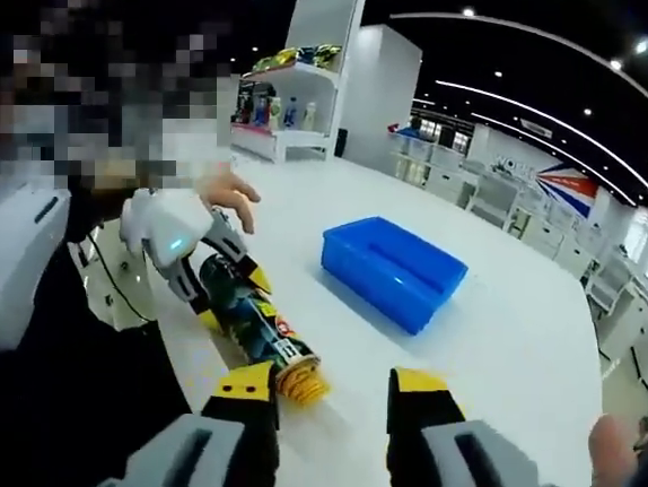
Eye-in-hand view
Q1. The spot at pixel (x=145, y=205) is how far from the camera? Measure in centimeters.
A1. 16cm

Q2. Along the optical axis, what's the offset from the spot at pixel (x=344, y=293) to the spot at pixel (x=373, y=94)? Measure in centimeters.
A2. 211cm

Q3. Let me know how far beyond the spot at pixel (x=340, y=86) the spot at pixel (x=484, y=90) sits along the viewing direction. Measure in centimeters.
A3. 225cm

Q4. What's the depth to the spot at pixel (x=334, y=104)? Measure in centimeters.
A4. 117cm

Q5. please estimate depth for the spot at pixel (x=399, y=141)
Measure in centimeters.
A5. 259cm

Q6. Calculate the distance from the spot at pixel (x=344, y=293) to the spot at pixel (x=334, y=104). Measure in centimeters.
A6. 115cm

Q7. How far apart, point to point, are the spot at pixel (x=340, y=86) and the spot at pixel (x=484, y=90)? Measure in centimeters.
A7. 461cm

